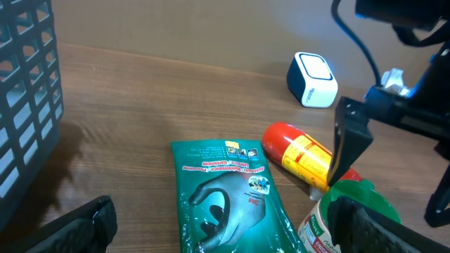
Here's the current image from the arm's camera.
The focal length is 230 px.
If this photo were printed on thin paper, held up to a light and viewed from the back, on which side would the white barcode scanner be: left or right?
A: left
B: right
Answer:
A
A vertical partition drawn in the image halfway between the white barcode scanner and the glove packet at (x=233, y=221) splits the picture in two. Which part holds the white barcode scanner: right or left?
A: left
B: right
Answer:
B
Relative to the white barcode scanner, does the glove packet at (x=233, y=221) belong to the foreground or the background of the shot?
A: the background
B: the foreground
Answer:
B
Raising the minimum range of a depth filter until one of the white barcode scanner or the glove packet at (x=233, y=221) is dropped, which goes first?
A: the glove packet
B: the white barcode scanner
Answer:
A
